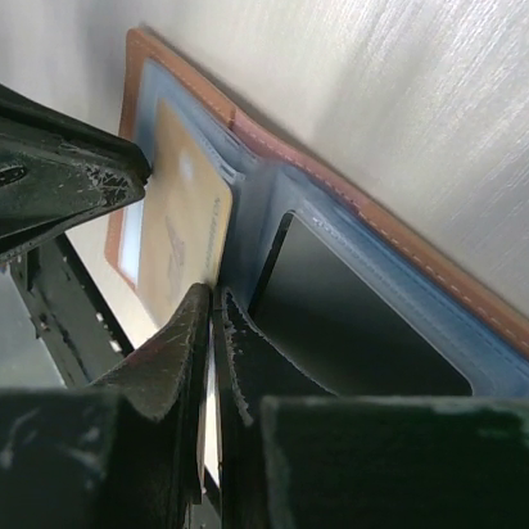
Input: Would denying that the tan card @ x=181, y=208 is to the right of the dark card @ x=355, y=329 be a mistake?
Output: no
Input: If the image were mistakenly rotated 180 degrees, which side of centre would the tan card @ x=181, y=208 land on, left or right?
Output: right
Input: If the photo were mistakenly rotated 180 degrees and then flipped left-to-right, which side of centre would the dark card @ x=355, y=329 be on, right or left?
Output: right
